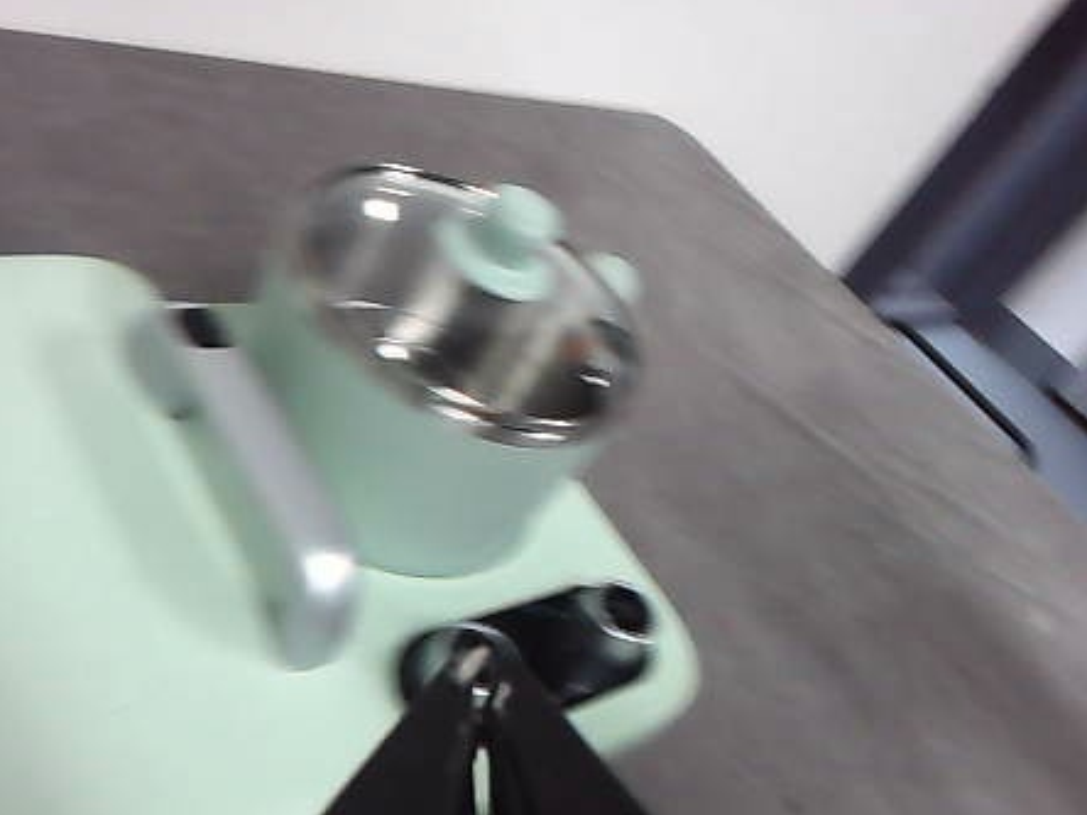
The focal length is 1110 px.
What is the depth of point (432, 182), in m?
0.49
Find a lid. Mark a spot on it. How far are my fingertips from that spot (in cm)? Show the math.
Where the fingertips would meet: at (489, 693), depth: about 12.3 cm
Lid: at (444, 280), depth: about 43.0 cm
Forward = object depth - fingertip depth = 43.0 - 12.3 = 30.7 cm
Right of the fingertips: about -1.5 cm
Down from the fingertips: about -8.7 cm
Straight-line distance = sqrt(forward^2 + right^2 + down^2) = sqrt(30.7^2 + (-1.5)^2 + (-8.7)^2) = 31.9 cm
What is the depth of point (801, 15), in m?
1.15
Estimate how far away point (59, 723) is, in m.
0.30
